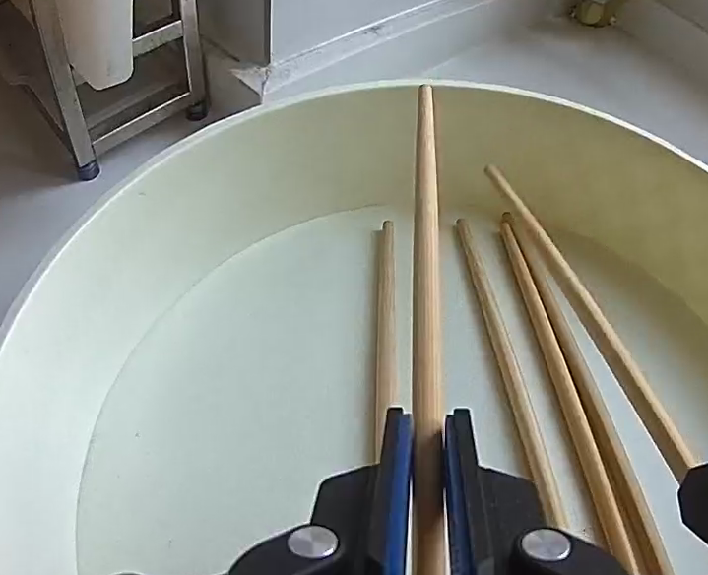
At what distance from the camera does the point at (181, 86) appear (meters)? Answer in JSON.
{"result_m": 0.306}

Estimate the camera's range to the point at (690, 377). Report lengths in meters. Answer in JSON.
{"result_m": 0.217}

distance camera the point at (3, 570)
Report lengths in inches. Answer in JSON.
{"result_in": 4.8}

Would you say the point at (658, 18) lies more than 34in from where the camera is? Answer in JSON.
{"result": false}

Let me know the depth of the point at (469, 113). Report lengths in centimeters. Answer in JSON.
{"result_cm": 22.6}

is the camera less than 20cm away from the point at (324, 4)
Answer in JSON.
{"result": false}

